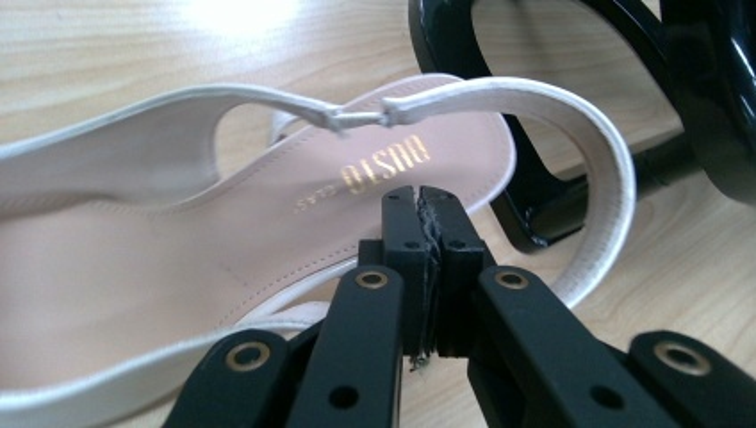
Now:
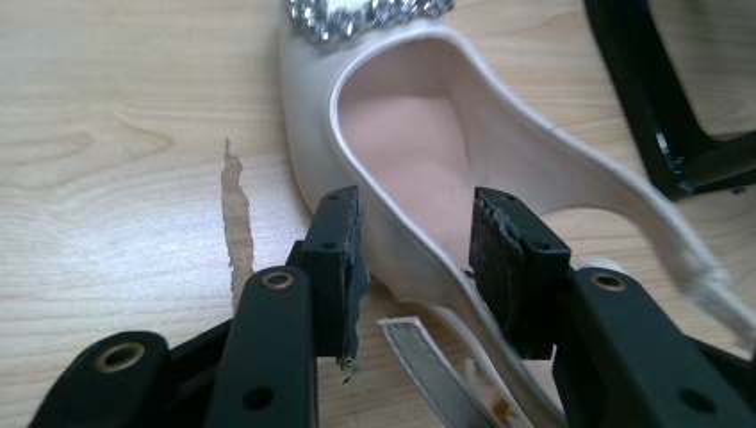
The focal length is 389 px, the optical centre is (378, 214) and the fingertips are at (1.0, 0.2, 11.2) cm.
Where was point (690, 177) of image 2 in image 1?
[541, 230]
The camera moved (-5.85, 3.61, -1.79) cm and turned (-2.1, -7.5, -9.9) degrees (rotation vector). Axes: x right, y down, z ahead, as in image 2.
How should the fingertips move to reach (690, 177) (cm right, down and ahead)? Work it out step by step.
Same point in image 1: (541, 230)
Lens distortion: small
With the camera's turn undone = (541, 230) rotated by (2.1, 7.5, 9.9) degrees = (600, 251)
Disparity in x = 600 - 690 = -90 px
Pixels from centre = 600 - 378 = 222 px
Depth = (focal length · move right - pixels from centre · move ahead) / disparity = (389 · (-5.85) - 222 · (-1.79)) / (-90) = (-2275.65 - (-397.38)) / (-90) = -1878.27 / (-90) = 20.9 cm
Right of the camera ≈ 17.0 cm
Down from the camera ≈ -2.0 cm
From the fingertips = (right, down, depth) - fingertips = (17.0, -2.0, 20.9) - (1.0, 0.2, 11.2) = (16.0, -2.2, 9.7) cm
If I closed now, would that point be between the fingertips? no
